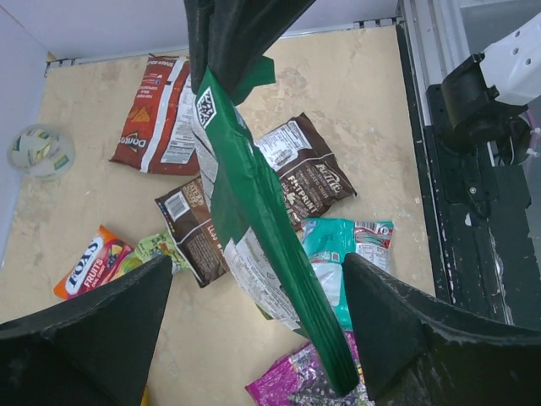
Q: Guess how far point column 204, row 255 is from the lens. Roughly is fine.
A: 19 in
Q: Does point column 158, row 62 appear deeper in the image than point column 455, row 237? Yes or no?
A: yes
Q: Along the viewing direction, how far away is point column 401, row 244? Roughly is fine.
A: 19 in
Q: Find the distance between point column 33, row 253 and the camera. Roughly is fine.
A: 22 in
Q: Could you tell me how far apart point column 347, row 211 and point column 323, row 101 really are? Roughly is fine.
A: 8 in
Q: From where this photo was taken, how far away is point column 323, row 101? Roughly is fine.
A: 22 in
